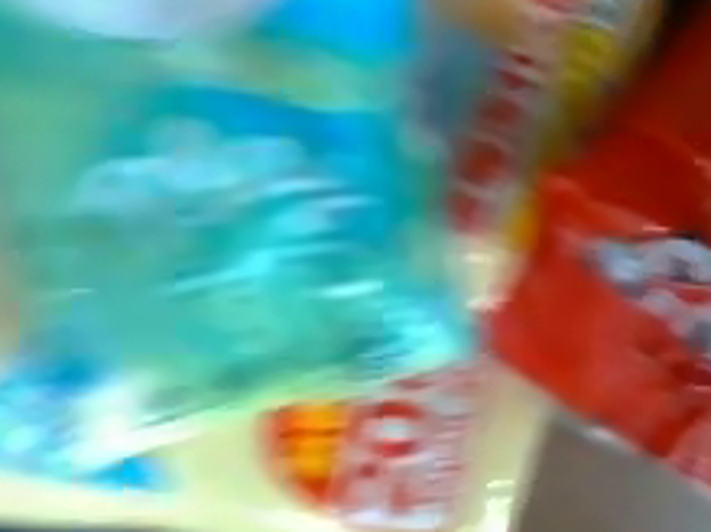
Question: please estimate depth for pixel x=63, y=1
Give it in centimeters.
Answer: 11.3

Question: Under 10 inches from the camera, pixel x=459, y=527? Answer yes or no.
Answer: yes

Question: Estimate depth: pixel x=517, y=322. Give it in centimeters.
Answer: 15.8

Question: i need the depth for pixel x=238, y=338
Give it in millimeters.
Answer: 130

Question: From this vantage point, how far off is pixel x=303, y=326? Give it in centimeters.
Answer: 13.1

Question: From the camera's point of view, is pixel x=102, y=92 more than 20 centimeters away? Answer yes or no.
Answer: no

